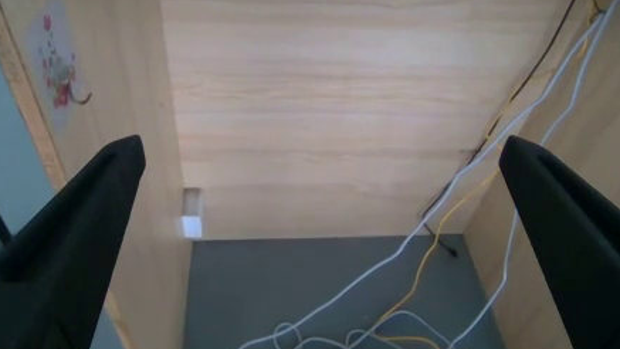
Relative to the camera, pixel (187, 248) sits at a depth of 110.5 centimetres.
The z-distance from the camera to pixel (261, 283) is 114.3 centimetres.
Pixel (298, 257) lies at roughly 119.7 centimetres from the camera.
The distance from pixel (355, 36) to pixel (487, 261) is 67.4 centimetres.
